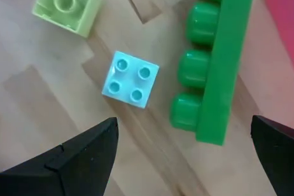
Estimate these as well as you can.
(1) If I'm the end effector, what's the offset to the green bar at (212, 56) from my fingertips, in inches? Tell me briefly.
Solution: It needs 0.7 inches right, 1.2 inches up and 1.5 inches forward.
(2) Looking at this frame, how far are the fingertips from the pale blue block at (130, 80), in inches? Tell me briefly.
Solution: That's about 2.3 inches.
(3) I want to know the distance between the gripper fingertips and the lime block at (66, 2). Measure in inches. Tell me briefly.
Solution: The gap is 4.5 inches.
